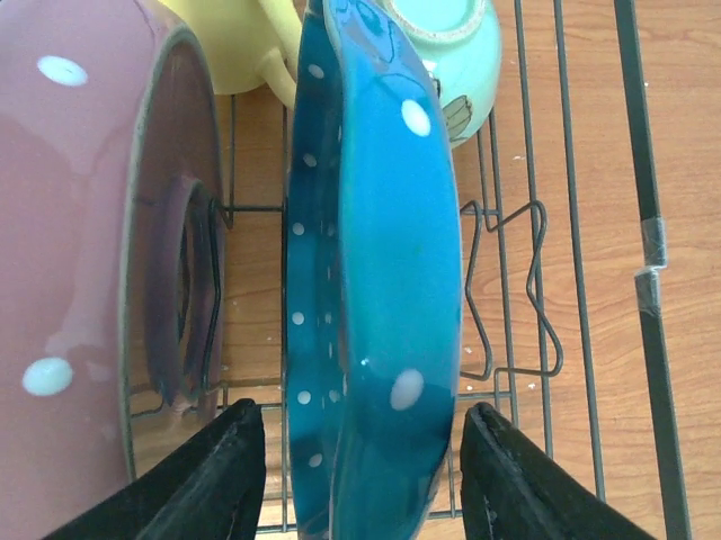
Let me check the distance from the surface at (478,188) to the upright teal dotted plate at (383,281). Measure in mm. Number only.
242

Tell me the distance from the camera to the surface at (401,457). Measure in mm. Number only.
79

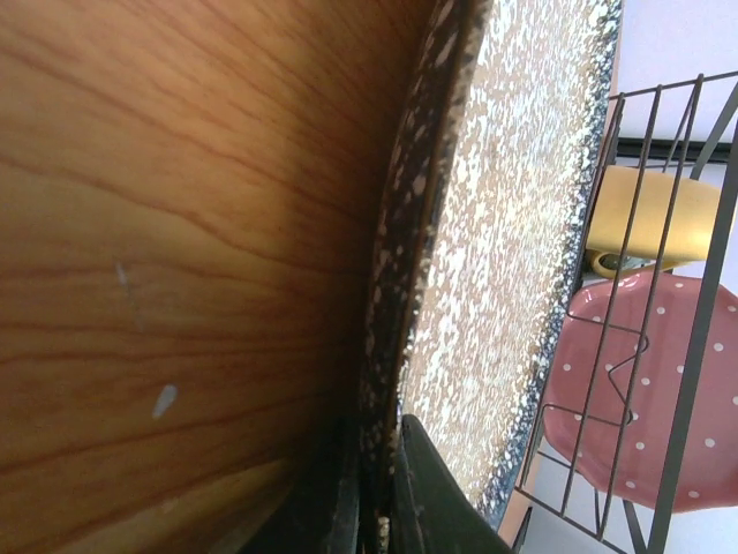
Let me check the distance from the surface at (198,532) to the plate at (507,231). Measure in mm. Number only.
141

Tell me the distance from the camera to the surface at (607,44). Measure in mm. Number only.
209

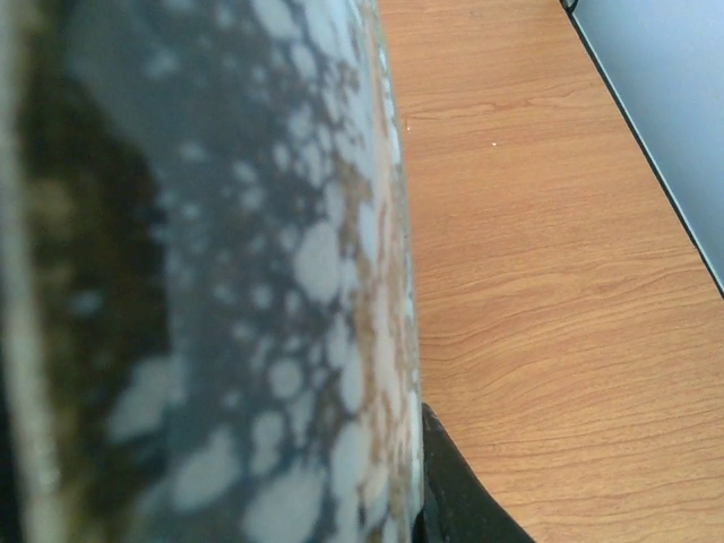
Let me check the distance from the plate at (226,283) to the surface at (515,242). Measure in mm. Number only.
337

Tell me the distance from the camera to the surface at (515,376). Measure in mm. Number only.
310

